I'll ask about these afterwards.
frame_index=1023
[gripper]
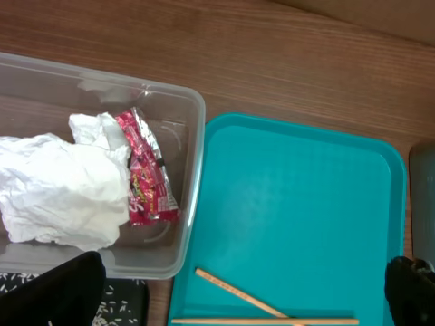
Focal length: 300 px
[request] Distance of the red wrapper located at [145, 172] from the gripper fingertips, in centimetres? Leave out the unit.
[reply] 28.1
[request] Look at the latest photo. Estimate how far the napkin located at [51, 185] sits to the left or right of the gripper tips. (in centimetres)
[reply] 21.9 left
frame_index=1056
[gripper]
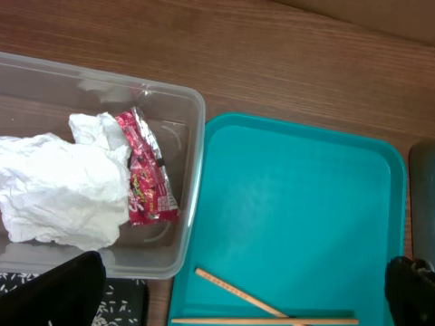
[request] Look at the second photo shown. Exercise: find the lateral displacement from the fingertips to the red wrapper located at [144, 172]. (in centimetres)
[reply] 12.1 left
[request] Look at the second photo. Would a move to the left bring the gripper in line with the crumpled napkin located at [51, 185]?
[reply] Yep
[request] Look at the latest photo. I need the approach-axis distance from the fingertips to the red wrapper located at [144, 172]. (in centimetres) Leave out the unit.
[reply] 23.8
